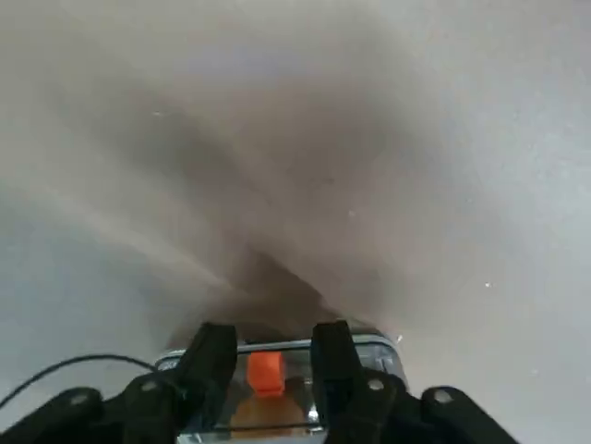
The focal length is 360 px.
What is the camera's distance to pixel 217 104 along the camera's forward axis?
124mm

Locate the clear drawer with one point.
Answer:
(377,354)

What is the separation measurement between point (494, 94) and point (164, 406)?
0.141 meters

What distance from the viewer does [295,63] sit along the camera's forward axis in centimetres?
11.7

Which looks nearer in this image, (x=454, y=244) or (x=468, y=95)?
(x=468, y=95)

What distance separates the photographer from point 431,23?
11.1 centimetres

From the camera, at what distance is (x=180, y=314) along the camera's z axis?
0.583 feet

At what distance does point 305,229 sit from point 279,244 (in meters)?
0.013

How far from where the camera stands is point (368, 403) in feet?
0.298

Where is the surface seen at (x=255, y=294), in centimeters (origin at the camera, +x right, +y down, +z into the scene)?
(-2.0, 3.3, 17.0)

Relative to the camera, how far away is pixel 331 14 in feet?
0.360

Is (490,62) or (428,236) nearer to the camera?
(490,62)

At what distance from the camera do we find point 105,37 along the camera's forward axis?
0.370ft

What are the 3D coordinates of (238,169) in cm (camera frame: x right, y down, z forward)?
(-2.3, -2.1, 13.7)

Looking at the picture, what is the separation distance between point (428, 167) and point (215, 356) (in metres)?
0.103

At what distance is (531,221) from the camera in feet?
0.491

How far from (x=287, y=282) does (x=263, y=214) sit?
3.8 cm

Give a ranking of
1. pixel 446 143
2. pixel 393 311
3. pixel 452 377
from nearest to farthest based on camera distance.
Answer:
pixel 446 143 < pixel 393 311 < pixel 452 377
